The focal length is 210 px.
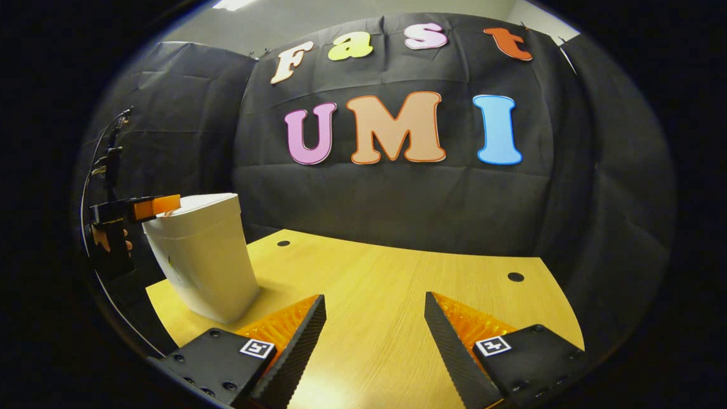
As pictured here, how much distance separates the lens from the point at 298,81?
873 mm

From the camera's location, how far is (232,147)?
114.4 centimetres

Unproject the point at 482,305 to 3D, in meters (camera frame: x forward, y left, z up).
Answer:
(0.352, -0.262, -0.245)

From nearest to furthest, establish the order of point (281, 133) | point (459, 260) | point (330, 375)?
point (330, 375)
point (459, 260)
point (281, 133)

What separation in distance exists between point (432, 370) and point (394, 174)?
68.1cm

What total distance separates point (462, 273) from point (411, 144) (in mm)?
509

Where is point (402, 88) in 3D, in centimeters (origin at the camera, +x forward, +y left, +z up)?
(67.5, -14.2, 50.7)

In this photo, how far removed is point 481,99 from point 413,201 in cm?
50.8

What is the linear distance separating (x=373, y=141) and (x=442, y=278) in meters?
0.586

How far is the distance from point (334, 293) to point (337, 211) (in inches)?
19.05

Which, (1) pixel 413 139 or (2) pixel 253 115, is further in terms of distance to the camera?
(2) pixel 253 115

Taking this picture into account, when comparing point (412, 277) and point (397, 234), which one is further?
point (397, 234)

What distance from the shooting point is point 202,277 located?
265 millimetres

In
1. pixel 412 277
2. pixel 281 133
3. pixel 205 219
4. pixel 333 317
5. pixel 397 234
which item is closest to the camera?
pixel 205 219

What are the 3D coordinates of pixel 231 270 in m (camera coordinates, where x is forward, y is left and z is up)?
(0.338, 0.271, -0.144)

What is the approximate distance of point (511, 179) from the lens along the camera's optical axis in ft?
1.878

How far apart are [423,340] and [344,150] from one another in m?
0.768

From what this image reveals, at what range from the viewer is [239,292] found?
0.352 meters

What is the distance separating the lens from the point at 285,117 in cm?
93.1

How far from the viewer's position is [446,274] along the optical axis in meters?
0.502

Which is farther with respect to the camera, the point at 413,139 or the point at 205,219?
the point at 413,139

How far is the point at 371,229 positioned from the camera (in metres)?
0.823

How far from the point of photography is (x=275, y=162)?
3.246 feet
